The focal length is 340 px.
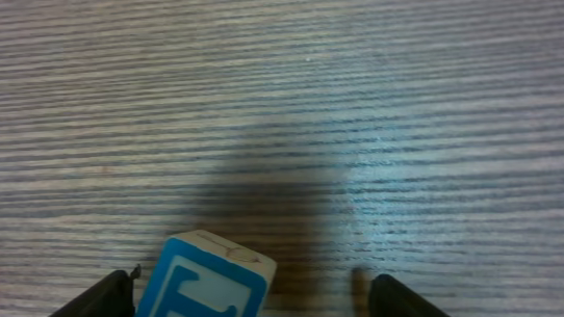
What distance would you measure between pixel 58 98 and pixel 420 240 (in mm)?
145

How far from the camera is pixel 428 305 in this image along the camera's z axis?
0.07 m

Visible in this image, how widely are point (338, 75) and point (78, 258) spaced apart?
0.12m

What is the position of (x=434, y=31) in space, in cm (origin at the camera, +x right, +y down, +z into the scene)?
(5.4, -4.5, 12.5)

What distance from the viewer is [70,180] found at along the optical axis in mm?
123

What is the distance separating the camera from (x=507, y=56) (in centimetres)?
12.3

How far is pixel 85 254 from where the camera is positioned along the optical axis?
4.68 inches

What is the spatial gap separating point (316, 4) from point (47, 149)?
0.12 m

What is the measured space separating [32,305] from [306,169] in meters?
0.11

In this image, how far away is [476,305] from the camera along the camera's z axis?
111mm

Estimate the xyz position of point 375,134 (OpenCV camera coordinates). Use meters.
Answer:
(0.032, -0.008, 0.121)

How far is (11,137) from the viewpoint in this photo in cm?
12.7

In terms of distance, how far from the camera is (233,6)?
0.429 ft

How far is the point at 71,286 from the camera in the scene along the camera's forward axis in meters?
0.12

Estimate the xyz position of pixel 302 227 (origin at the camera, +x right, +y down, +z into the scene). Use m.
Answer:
(0.007, 0.024, 0.117)

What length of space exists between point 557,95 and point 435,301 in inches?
3.18

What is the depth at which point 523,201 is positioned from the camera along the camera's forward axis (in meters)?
0.12
